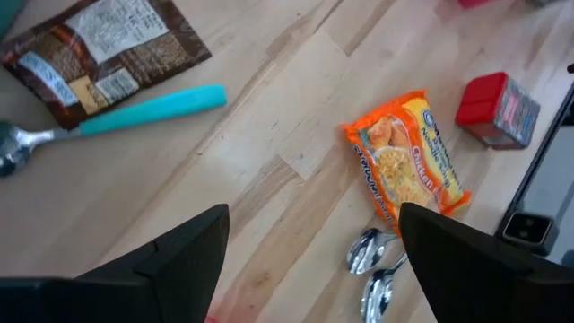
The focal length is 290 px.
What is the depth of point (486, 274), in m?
0.07
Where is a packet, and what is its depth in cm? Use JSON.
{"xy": [393, 137], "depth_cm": 28.9}
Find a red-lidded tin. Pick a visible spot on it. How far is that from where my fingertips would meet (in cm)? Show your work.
Where the fingertips would meet: pixel (316, 214), depth ≈ 11.0 cm
Red-lidded tin: pixel (497, 115), depth ≈ 32.6 cm
Forward = object depth - fingertip depth = 32.6 - 11.0 = 21.6 cm
Right of the fingertips ≈ 22.5 cm
Down from the fingertips ≈ -7.4 cm
Total distance = √(forward² + right² + down²) = √(21.6² + 22.5² + (-7.4)²) = 32.1 cm
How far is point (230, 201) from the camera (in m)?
0.26
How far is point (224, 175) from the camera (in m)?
0.25
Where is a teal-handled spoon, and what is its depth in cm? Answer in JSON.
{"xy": [195, 100], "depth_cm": 23.3}
